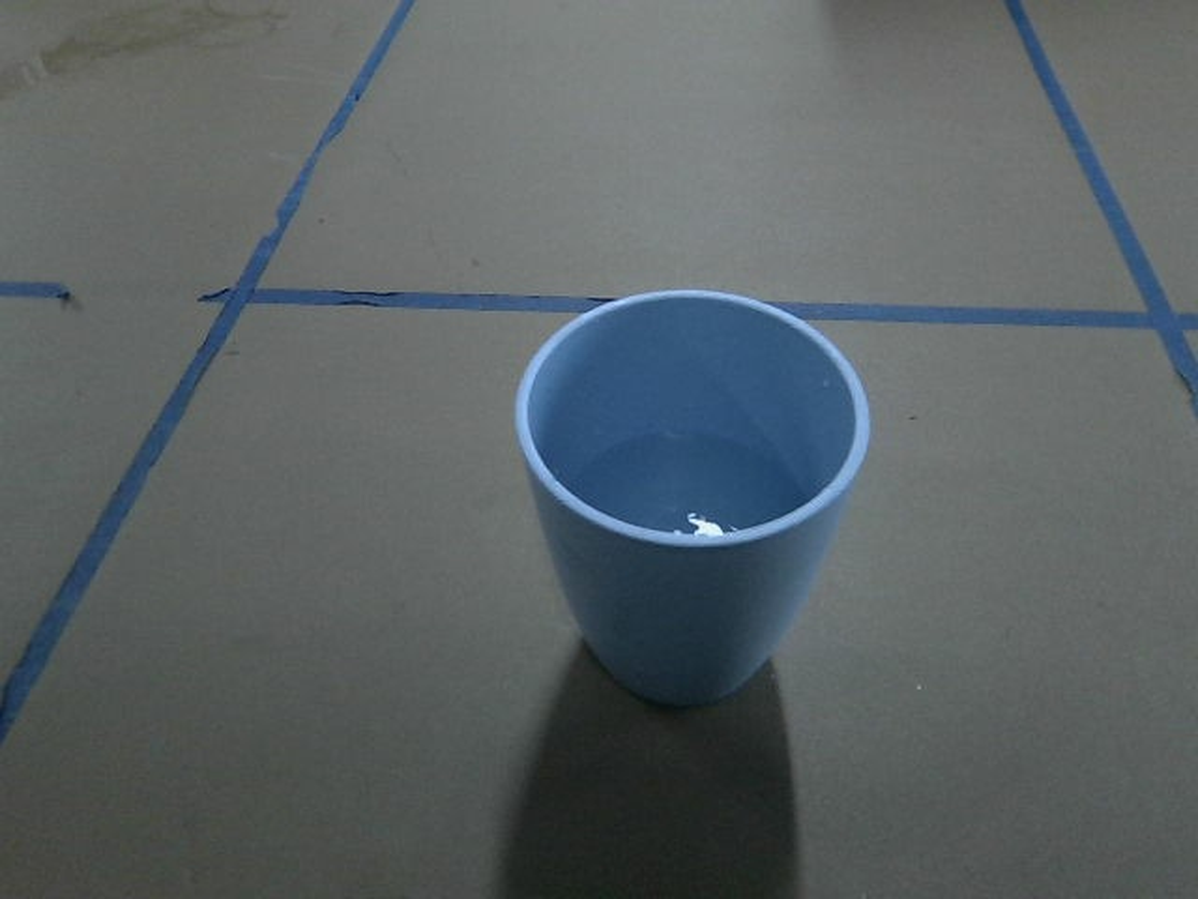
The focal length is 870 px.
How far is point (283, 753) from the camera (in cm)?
25.3
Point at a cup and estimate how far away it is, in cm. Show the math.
Location: (693, 422)
Edge pixels: (597, 659), (741, 299)
Size in pixels = sqrt((741 - 597)^2 + (659 - 299)^2) = 388 px
Real size ≈ 10.9 cm
Depth = focal length * real size / size in pixels = 870 * 10.9 / 388 = 24.4 cm
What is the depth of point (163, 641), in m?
0.278
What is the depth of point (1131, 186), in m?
0.419
